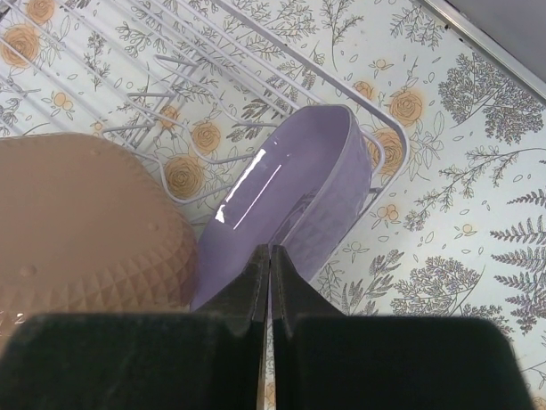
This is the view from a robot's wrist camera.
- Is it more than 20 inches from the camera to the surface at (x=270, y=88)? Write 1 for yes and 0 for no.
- 0
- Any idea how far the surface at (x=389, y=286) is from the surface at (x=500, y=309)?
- 3.7 inches.
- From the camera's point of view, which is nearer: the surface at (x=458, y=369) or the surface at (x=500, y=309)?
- The surface at (x=458, y=369).
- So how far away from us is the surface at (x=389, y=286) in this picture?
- 11.7 inches.
